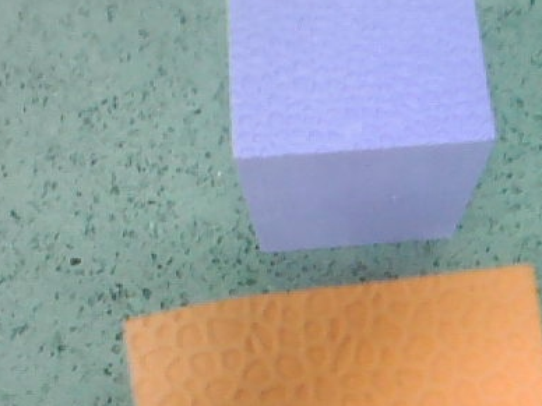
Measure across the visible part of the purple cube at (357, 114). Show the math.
True size: about 5.9 cm
Edge pixels: (232, 119), (491, 109)
Size in pixels = sqrt((491 - 232)^2 + (119 - 109)^2) = 259 px
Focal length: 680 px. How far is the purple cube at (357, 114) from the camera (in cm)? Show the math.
Depth = focal length * true size / size in pixels = 680 * 5.9 / 259 = 15.5 cm
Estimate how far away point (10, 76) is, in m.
0.226
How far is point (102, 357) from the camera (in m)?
0.198
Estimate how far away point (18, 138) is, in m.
0.219
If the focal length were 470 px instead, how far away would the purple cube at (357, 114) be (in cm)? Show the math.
Depth = focal length * true size / size in pixels = 470 * 5.9 / 259 = 10.7 cm
